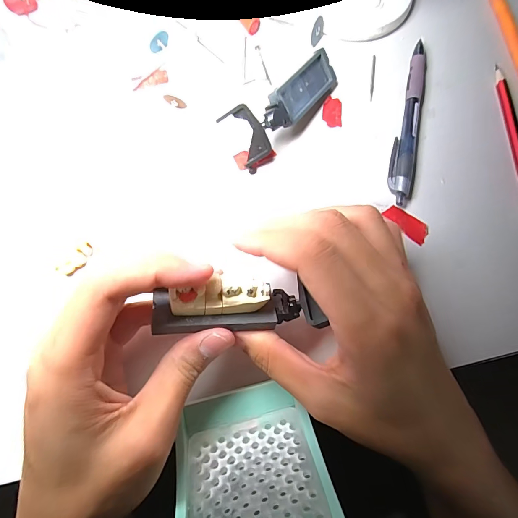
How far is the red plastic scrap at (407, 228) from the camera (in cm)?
23.2
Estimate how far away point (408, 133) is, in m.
0.243
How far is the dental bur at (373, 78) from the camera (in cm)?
26.3
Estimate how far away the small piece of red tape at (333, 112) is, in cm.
25.4
